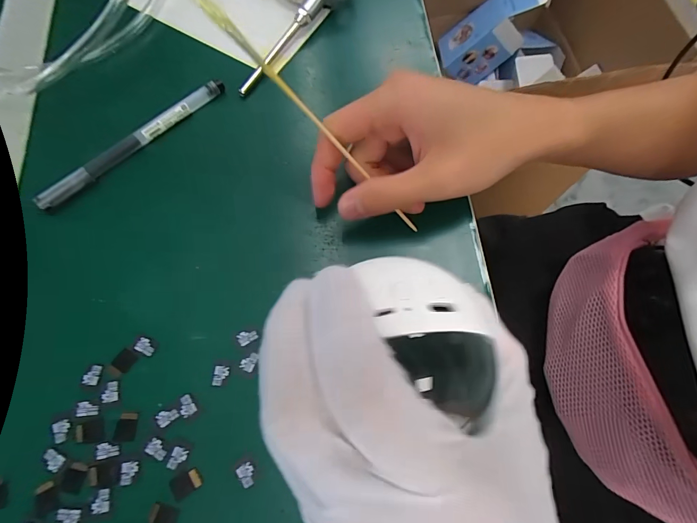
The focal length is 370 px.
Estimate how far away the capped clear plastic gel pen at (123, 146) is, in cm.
25.6
